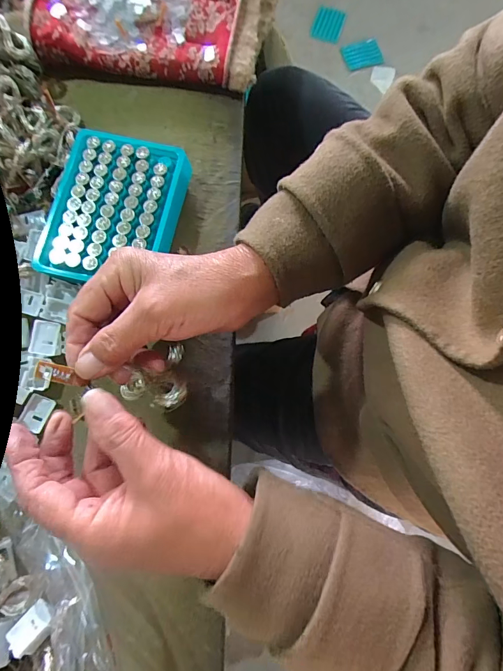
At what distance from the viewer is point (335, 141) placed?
23.9 cm

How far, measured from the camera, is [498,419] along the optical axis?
0.578 ft

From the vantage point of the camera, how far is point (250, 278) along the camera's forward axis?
22.6 cm

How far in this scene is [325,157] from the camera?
23.5cm

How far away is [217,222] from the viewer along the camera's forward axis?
332mm

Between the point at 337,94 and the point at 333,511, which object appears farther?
the point at 337,94

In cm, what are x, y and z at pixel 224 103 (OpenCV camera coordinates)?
(-2.6, -22.0, 35.2)

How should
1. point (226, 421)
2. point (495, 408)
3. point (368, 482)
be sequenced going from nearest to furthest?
point (495, 408), point (226, 421), point (368, 482)

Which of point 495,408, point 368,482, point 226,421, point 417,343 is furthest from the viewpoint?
point 368,482

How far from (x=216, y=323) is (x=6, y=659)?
25.3 centimetres

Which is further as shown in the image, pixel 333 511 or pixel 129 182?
pixel 129 182

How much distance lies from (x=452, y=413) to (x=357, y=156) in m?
0.16

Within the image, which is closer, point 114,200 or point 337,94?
point 114,200

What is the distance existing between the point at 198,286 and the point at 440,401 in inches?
5.61

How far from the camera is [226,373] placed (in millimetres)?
305

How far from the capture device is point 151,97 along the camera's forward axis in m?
0.35

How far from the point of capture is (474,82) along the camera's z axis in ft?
0.73

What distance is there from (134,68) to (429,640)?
1.571 ft

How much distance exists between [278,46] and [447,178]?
0.79 meters

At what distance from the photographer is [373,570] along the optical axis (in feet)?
0.66

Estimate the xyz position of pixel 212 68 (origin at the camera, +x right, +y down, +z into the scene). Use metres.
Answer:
(-0.036, -0.244, 0.339)

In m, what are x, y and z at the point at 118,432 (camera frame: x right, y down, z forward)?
(-0.071, 0.052, 0.198)

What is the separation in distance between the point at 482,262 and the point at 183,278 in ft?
0.52
